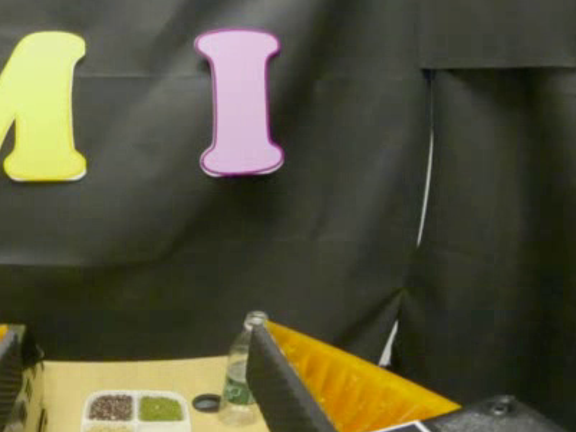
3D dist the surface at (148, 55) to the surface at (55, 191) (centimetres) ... 32
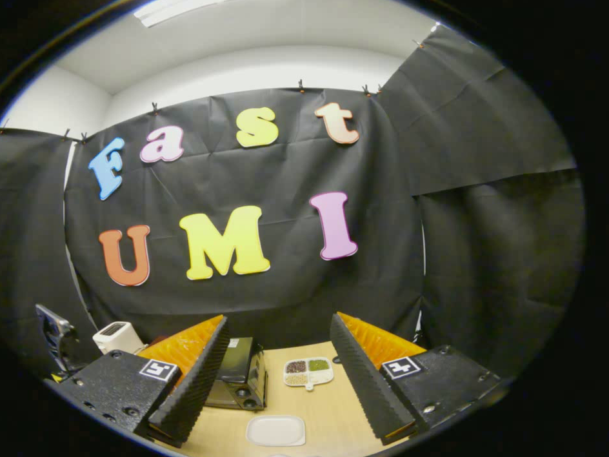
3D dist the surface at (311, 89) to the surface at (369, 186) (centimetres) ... 73
